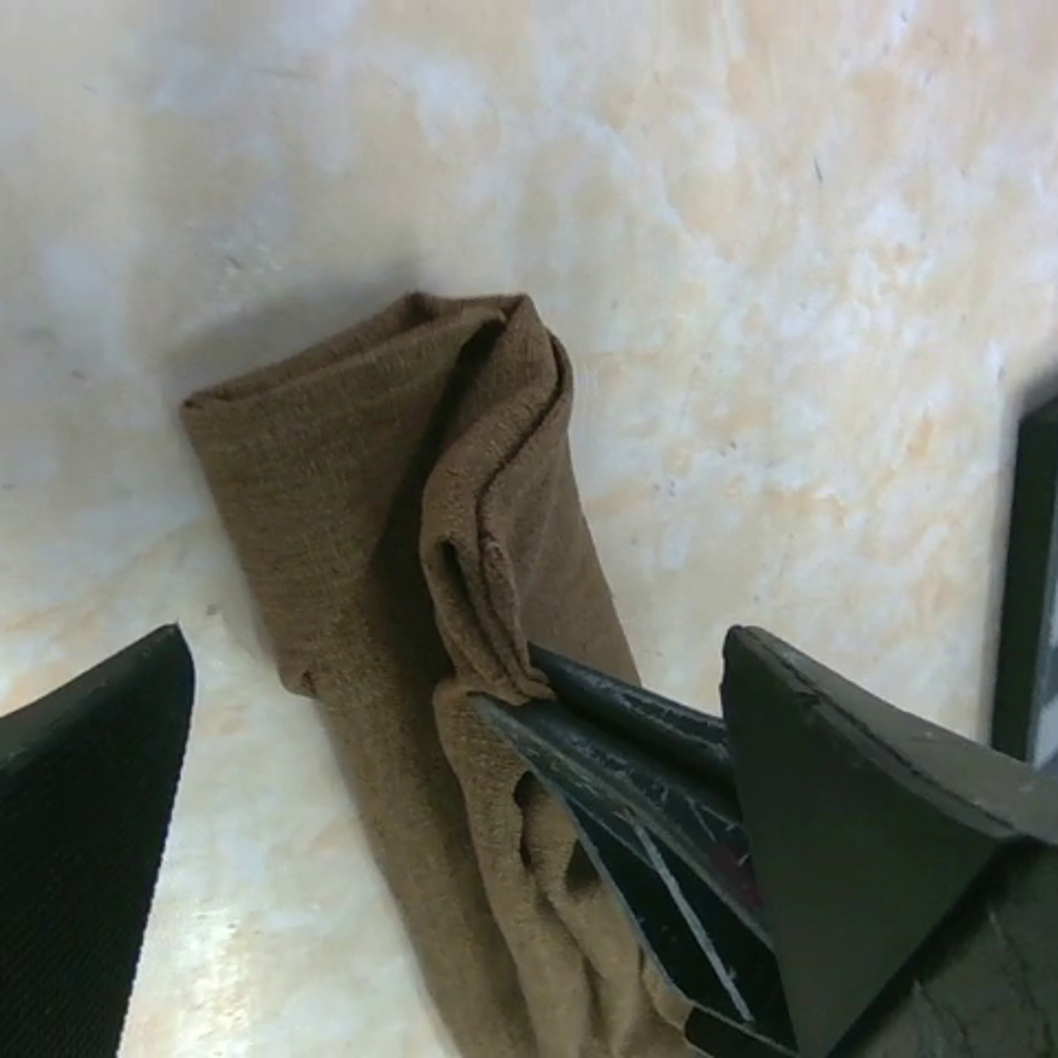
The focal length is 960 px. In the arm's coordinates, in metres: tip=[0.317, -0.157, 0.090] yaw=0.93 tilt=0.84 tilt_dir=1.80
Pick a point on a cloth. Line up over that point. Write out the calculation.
Cloth: pixel (382, 450)
Where the gripper would land: (294, 564)
Offset right in the picture ~ 0.018 m
Offset up in the picture ~ 0.022 m
Picture right, in the arm's axes = (cos(yaw), sin(yaw)) = (cos(0.93), sin(0.93)) = (0.598, 0.802)
Picture up, in the arm's axes = (-sin(yaw), cos(yaw)) = (-0.802, 0.598)
Move = offset right * picture right + offset up * picture up = 0.018 * (0.598, 0.802) + 0.022 * (-0.802, 0.598) = (-0.007, 0.028) m
Target = tip + move = (0.317, -0.157) + (-0.007, 0.028) = (0.310, -0.129) m
Distance to move = sqrt((-0.007)**2 + 0.028**2) = 0.029 m
Lined up before moving (within 0.02 m)? 0.029 >= 0.02, so no
